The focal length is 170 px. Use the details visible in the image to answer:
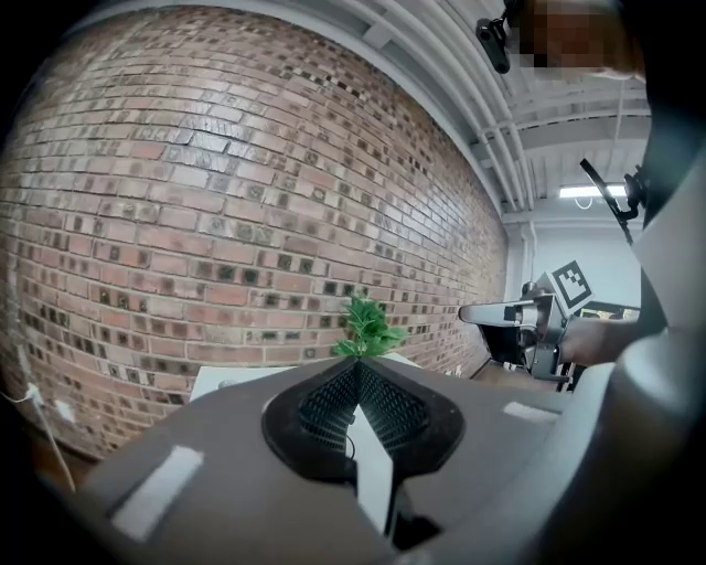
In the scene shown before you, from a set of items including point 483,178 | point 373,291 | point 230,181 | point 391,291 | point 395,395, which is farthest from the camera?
point 483,178

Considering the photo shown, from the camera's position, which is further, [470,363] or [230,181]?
[470,363]

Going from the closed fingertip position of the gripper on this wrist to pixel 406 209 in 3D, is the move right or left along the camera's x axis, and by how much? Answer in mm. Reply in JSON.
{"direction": "right", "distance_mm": 241}

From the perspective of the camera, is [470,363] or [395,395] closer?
[395,395]

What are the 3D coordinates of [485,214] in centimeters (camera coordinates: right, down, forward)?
(144.7, -72.1, 149.9)

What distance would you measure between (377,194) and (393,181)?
0.132m

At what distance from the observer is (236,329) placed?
1.374ft

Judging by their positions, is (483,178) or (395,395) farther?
(483,178)

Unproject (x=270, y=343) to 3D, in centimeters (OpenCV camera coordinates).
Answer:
(-26.7, 20.4, 47.8)

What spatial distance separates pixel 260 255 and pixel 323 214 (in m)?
0.242

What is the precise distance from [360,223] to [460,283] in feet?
3.281

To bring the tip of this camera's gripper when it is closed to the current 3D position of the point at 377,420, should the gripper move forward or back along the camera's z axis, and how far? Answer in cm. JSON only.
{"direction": "back", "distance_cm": 2.8}

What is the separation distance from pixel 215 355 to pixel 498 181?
3.306 metres

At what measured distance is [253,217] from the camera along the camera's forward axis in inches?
16.45

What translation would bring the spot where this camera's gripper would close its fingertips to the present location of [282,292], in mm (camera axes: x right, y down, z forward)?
(-230, -12, 379)

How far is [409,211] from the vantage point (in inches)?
30.28

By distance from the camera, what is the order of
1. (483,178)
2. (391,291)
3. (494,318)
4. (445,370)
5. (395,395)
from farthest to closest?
1. (483,178)
2. (445,370)
3. (391,291)
4. (494,318)
5. (395,395)

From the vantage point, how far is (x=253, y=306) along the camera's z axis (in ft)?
1.452

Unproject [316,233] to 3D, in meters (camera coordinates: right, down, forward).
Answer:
(-0.128, -0.152, 0.529)

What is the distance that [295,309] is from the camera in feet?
1.689

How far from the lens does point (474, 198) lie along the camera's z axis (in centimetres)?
128.6

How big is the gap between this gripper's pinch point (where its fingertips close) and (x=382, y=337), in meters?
0.468

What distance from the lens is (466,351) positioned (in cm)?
146.3

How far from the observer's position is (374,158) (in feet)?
2.053

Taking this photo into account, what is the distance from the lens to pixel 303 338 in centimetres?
53.8

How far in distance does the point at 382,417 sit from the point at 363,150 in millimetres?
802

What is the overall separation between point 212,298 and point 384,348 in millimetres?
543
